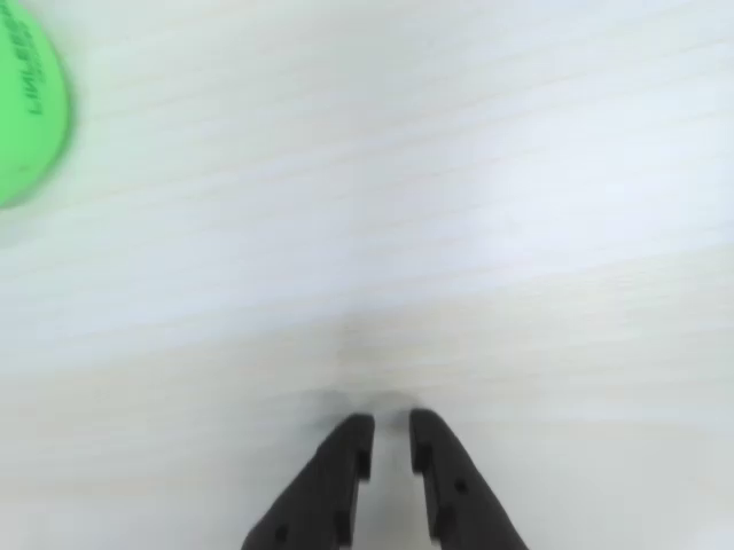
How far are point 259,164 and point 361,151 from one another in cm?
3.2

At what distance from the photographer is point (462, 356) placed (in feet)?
0.378

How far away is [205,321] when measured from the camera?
0.127 meters

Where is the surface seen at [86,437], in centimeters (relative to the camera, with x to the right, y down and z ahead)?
(-8.3, 4.5, 13.3)

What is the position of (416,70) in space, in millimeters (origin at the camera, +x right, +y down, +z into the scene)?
(24, -67, 117)

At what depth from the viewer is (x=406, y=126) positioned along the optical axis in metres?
0.117

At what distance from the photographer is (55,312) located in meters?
0.135

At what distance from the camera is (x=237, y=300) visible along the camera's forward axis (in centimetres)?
12.5

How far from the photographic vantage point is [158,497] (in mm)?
130

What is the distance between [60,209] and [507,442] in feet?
0.524

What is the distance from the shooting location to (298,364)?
0.402 feet

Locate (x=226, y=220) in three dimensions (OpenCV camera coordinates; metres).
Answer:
(-0.034, -0.025, 0.126)

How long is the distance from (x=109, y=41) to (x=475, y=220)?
130 millimetres

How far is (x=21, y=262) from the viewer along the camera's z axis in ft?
0.450

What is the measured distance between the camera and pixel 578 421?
0.363ft

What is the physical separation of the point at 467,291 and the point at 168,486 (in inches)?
4.42

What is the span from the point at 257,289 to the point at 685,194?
122 millimetres

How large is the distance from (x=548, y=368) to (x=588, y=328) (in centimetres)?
1.5
